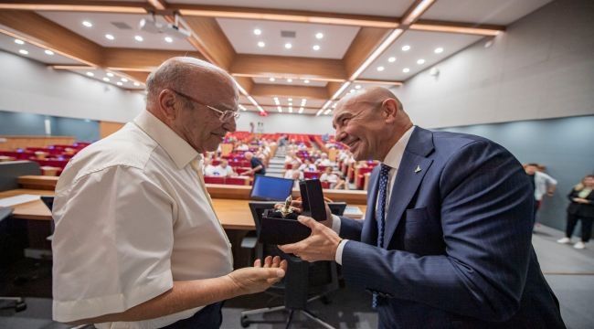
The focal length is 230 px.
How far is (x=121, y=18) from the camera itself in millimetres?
6934

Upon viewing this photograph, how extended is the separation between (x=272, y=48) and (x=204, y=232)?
936cm

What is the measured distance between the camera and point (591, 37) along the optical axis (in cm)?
430

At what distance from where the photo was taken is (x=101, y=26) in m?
7.76

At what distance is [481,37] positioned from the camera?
7.04 meters

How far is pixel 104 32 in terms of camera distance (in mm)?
8273

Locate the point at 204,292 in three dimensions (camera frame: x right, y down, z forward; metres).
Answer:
(-0.33, 0.46, 0.82)

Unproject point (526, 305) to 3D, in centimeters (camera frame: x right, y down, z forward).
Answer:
(87, 54, 87)

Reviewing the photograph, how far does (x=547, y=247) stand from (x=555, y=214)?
1.45 m

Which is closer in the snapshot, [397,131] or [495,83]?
[397,131]

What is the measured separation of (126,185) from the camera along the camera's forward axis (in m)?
0.72

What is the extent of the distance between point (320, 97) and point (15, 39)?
46.9 ft

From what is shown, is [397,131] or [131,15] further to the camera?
[131,15]

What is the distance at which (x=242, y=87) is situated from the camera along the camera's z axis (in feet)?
44.0

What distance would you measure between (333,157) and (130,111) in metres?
17.2

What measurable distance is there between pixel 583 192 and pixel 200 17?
382 inches

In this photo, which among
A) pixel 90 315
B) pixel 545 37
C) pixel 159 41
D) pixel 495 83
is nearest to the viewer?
pixel 90 315

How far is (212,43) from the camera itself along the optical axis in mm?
7625

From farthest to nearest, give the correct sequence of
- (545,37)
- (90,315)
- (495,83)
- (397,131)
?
(495,83) → (545,37) → (397,131) → (90,315)

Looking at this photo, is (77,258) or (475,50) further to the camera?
(475,50)

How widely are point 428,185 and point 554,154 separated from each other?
6755 mm

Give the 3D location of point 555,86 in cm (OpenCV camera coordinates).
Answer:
(547, -166, 488)

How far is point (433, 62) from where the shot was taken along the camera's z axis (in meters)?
9.36
